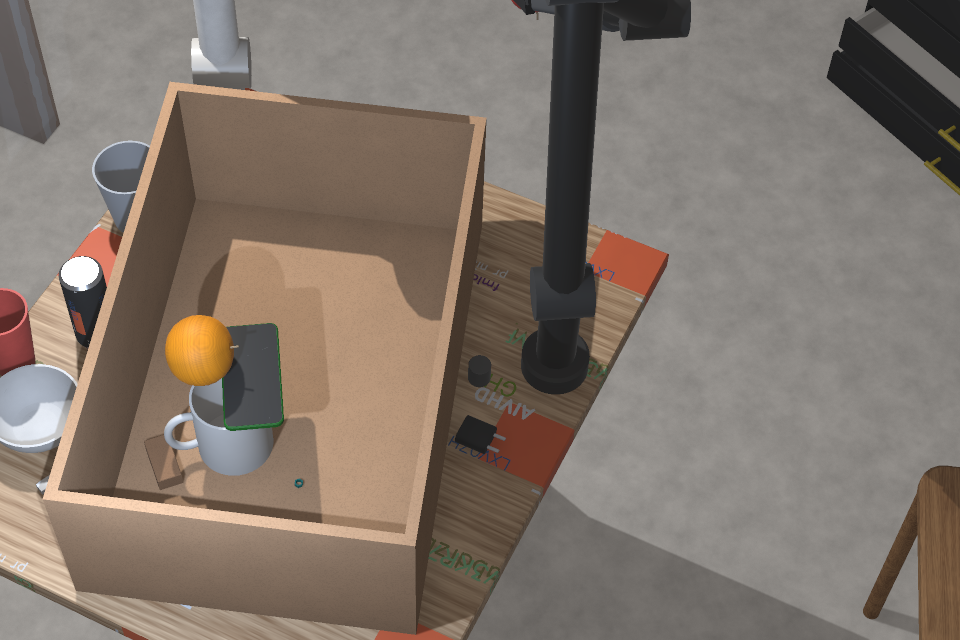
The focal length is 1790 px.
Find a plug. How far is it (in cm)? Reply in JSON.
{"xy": [477, 435], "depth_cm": 219.4}
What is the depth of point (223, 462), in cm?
214.8
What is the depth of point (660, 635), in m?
3.031
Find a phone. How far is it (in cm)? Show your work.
Location: (253, 379)
Opposite edges: (222, 378), (280, 375)
Apparent size = √((280 - 222)² + (378 - 375)²) = 58 px
True size ≈ 6.9 cm
Depth = focal length · true size / apparent size = 1790 · 6.9 / 58 = 212.9 cm
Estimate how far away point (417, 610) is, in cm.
203.6
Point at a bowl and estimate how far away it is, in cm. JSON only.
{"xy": [34, 407], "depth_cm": 221.8}
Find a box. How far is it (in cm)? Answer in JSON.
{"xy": [163, 462], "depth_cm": 215.5}
